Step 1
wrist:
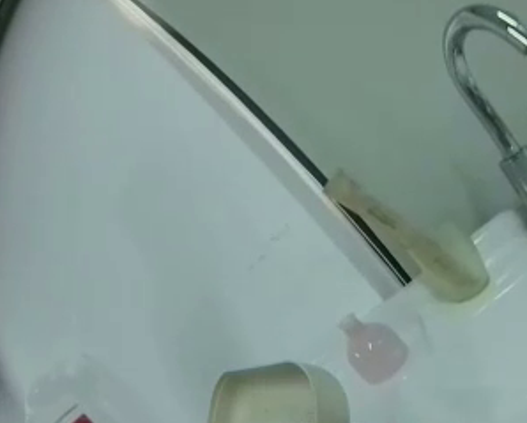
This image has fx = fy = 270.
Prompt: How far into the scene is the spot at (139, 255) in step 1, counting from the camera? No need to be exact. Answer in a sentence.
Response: The distance from the camera to the spot at (139, 255) in step 1 is 606 mm.

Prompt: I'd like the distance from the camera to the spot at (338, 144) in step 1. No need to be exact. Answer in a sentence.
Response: Measured from the camera, the spot at (338, 144) in step 1 is 554 mm away.

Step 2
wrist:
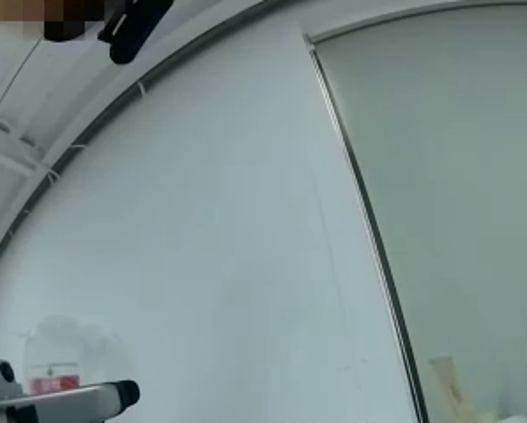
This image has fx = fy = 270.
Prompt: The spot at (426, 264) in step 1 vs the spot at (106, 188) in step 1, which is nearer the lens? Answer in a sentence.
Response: The spot at (426, 264) in step 1 and the spot at (106, 188) in step 1 differ in depth, and the closer of them is the spot at (426, 264) in step 1.

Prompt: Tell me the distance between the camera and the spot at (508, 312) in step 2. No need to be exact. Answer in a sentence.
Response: In camera coordinates, the spot at (508, 312) in step 2 has a depth of 470 mm.

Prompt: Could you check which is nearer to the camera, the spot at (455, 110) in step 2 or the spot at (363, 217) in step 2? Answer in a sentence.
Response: Between the spot at (455, 110) in step 2 and the spot at (363, 217) in step 2, the one that comes first in depth is the spot at (363, 217) in step 2.

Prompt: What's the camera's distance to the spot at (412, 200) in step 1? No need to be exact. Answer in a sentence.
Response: The depth at the spot at (412, 200) in step 1 is 492 mm.

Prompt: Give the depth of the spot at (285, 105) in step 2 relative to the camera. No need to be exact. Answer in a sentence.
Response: The spot at (285, 105) in step 2 appears at a camera distance of 985 mm.

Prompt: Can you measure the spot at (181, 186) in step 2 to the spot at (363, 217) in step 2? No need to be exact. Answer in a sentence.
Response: The distance of the spot at (181, 186) in step 2 from the spot at (363, 217) in step 2 is about 694 mm.

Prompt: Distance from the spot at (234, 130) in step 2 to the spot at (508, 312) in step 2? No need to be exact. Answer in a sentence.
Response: As the crow flies, the spot at (508, 312) in step 2 to the spot at (234, 130) in step 2 is 1078 mm.

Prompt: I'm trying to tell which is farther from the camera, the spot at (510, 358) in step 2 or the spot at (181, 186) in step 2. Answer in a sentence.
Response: Checking the spot at (510, 358) in step 2 against the spot at (181, 186) in step 2, the farther from the camera turns out to be the spot at (181, 186) in step 2.

